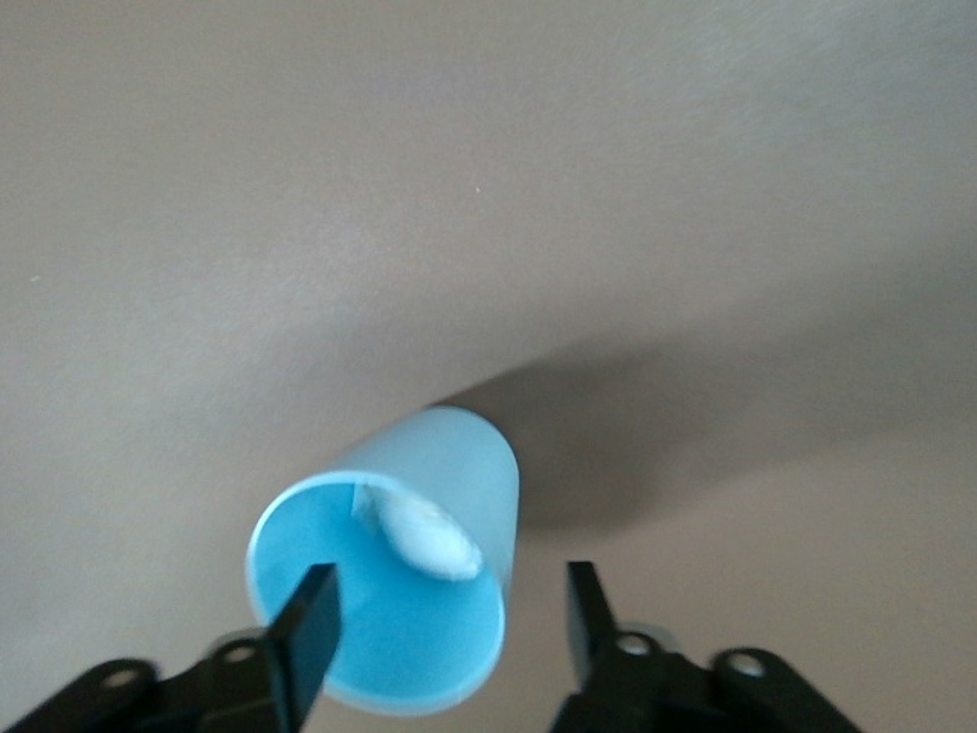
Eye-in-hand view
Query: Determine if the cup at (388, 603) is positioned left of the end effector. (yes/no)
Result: Yes
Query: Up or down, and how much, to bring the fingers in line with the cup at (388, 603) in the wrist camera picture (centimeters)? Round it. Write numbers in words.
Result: Down two centimetres
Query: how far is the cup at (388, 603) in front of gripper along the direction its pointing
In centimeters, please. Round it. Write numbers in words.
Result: Three centimetres
